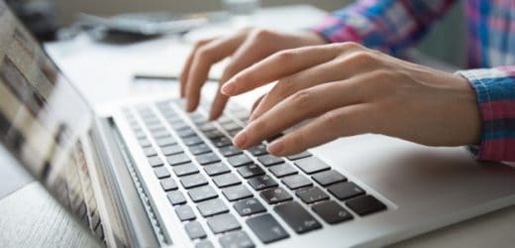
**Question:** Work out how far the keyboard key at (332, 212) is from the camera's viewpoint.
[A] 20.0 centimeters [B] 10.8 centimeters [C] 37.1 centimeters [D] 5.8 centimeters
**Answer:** [C] 37.1 centimeters

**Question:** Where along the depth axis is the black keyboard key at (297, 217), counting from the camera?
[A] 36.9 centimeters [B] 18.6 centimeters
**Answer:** [A] 36.9 centimeters

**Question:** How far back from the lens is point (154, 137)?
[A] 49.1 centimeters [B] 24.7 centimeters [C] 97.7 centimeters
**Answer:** [A] 49.1 centimeters

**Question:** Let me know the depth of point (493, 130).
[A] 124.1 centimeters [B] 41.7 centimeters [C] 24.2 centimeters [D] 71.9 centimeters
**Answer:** [B] 41.7 centimeters

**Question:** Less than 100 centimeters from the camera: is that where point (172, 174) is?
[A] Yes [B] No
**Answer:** [A] Yes

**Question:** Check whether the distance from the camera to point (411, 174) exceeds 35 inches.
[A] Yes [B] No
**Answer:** [B] No

